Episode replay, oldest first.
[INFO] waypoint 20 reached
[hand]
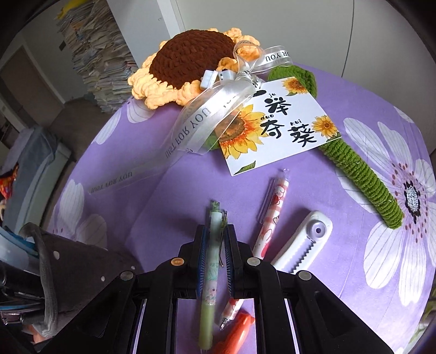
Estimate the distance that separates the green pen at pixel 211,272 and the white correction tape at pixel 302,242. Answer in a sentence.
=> distance from the green pen at pixel 211,272 to the white correction tape at pixel 302,242 is roughly 71 mm
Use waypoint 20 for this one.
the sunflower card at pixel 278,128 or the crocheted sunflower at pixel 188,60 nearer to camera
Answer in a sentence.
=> Of the sunflower card at pixel 278,128 and the crocheted sunflower at pixel 188,60, the camera is closer to the sunflower card.
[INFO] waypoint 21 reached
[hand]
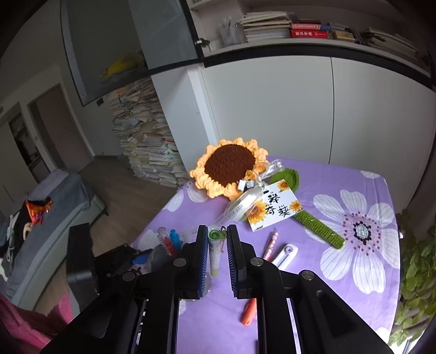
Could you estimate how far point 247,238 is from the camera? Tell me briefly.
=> Point 247,238 sits 316 mm from the camera.
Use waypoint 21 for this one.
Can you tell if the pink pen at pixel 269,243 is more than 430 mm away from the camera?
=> nope
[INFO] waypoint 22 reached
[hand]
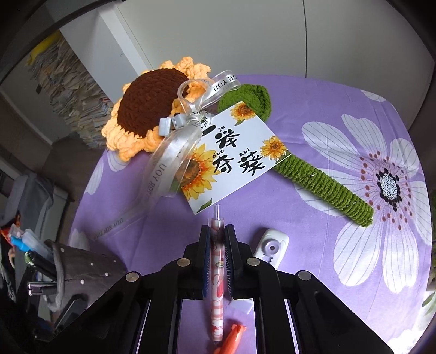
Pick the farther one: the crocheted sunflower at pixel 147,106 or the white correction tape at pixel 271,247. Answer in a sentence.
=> Between the crocheted sunflower at pixel 147,106 and the white correction tape at pixel 271,247, the one lying at greater depth is the crocheted sunflower.
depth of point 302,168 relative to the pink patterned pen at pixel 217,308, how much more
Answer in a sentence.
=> From the viewpoint, point 302,168 is farther than the pink patterned pen at pixel 217,308 by approximately 33 mm.
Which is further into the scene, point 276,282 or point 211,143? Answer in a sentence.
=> Out of point 276,282 and point 211,143, the one further from the camera is point 211,143.
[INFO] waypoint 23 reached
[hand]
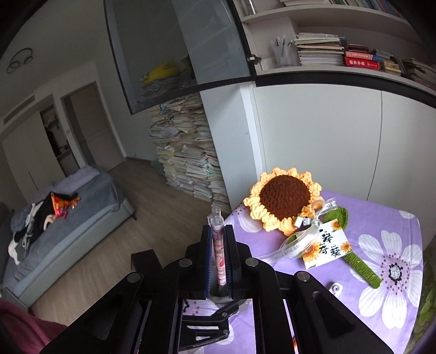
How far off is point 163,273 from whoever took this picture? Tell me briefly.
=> The range from the camera to point 163,273 is 70 mm.
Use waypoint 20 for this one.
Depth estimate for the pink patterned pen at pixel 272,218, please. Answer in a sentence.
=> The distance between the camera and the pink patterned pen at pixel 272,218 comes out to 122 mm.
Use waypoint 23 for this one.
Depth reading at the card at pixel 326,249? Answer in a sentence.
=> The camera is separated from the card at pixel 326,249 by 275 mm.
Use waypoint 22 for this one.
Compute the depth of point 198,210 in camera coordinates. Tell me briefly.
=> Point 198,210 sits 159 mm from the camera.
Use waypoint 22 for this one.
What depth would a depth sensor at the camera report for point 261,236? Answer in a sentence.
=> The estimated depth of point 261,236 from the camera is 152 mm.
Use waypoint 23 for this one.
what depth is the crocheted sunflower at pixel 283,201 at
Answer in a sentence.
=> Relative to the camera, the crocheted sunflower at pixel 283,201 sits at a depth of 373 mm.
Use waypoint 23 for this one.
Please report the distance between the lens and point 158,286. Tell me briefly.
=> Point 158,286 sits 62 mm from the camera.
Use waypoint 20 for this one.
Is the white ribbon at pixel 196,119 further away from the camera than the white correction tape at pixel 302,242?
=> yep
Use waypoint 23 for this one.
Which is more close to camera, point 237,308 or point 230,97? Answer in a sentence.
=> In the depth comparison of point 237,308 and point 230,97, the closer one is point 237,308.
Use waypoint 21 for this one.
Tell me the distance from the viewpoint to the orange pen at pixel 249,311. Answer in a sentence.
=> In camera coordinates, the orange pen at pixel 249,311 has a depth of 201 mm.
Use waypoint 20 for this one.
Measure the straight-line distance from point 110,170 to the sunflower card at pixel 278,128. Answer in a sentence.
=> Point 110,170 and the sunflower card at pixel 278,128 sit about 200 mm from each other.
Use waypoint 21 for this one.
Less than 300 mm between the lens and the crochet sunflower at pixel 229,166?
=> nope
